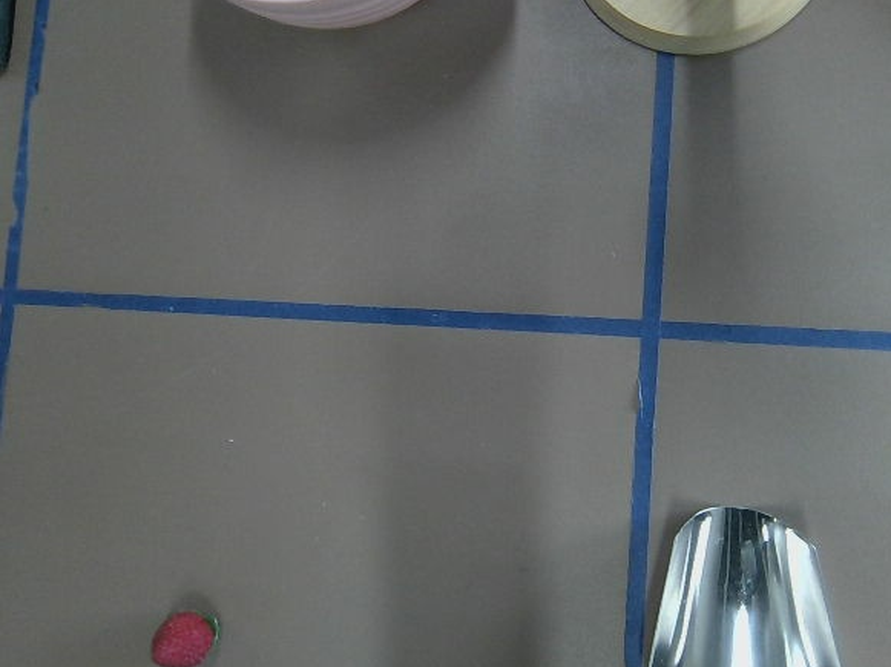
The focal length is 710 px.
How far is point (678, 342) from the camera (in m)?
0.39
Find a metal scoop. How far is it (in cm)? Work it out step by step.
Location: (744, 640)
Edge pixels: (661, 607), (825, 607)
Span in the image = 825 − 661 = 164 px
Actual span ≈ 8.3 cm
Distance = focal length × actual span / span in the image = 710 × 8.3 / 164 = 35.9 cm
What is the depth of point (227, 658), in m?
0.41
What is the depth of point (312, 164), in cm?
42.9
